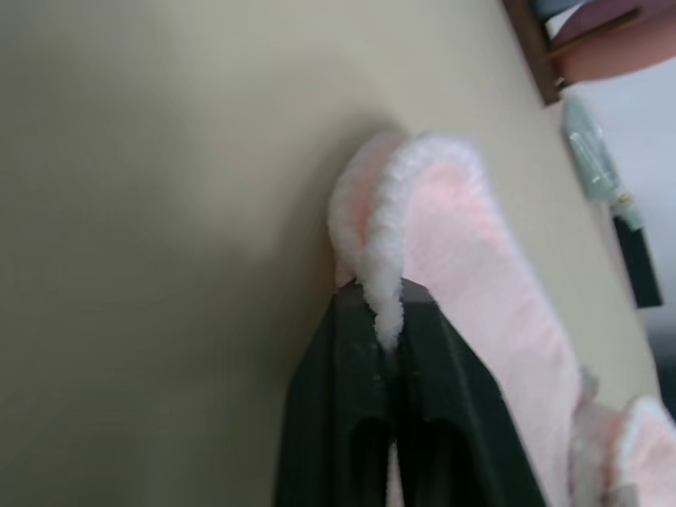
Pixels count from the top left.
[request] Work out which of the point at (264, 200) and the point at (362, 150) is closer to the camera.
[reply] Of the point at (264, 200) and the point at (362, 150), nearest the camera position is the point at (264, 200).
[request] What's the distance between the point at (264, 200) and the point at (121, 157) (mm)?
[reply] The direct distance between the point at (264, 200) and the point at (121, 157) works out to 29 mm.
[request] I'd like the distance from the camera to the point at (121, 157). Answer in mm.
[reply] In this image, the depth of the point at (121, 157) is roughly 70 mm.
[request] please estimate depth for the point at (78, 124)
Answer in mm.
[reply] The camera sees the point at (78, 124) at a depth of 66 mm.
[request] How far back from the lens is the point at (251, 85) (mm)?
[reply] From the look of it, the point at (251, 85) is 95 mm from the camera.
